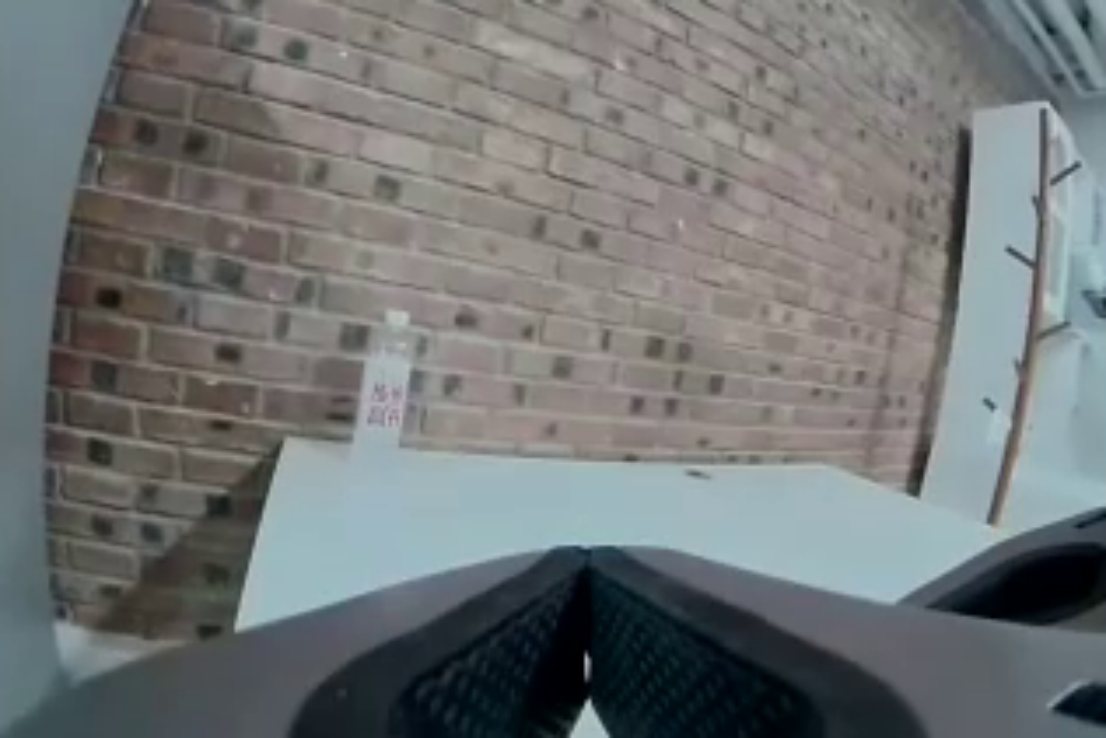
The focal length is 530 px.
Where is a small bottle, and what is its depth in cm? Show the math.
Location: (386, 375)
Edge pixels: (375, 449), (398, 311)
Apparent size = sqrt((398 - 375)^2 + (449 - 311)^2) = 140 px
Physical size: about 19.3 cm
Depth = focal length * physical size / apparent size = 530 * 19.3 / 140 = 73.1 cm
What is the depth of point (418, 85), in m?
0.78
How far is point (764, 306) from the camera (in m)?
1.14
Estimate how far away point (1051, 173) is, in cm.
103.8
